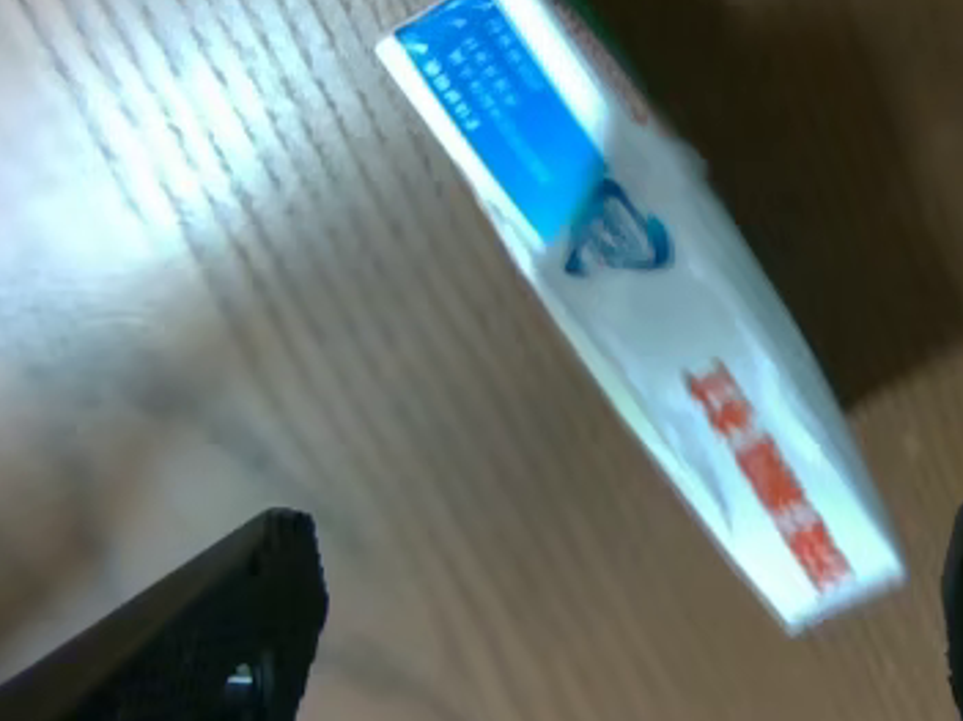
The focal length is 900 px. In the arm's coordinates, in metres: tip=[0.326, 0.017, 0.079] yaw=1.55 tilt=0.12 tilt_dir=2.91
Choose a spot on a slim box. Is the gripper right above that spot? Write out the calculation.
Slim box: pixel (618, 234)
Going straight down, the gripper lands at: (595, 362)
Error right in the image ≈ 0.003 m
Error up in the image ≈ 0.021 m
Image right, in the arm's axes = (cos(yaw), sin(yaw)) = (cos(1.55), sin(1.55)) = (0.021, 1.000)
Image up, in the arm's axes = (-sin(yaw), cos(yaw)) = (-1.000, 0.021)
Move = error right × image right + error up × image up = 0.003 × (0.021, 1.000) + 0.021 × (-1.000, 0.021) = (-0.021, 0.003) m
Target = tip + move = (0.326, 0.017) + (-0.021, 0.003) = (0.305, 0.020) m
Distance to move = √((-0.021)² + 0.003²) = 0.021 m
Lined up (within 0.02 m)? 0.021 ≥ 0.02, so no
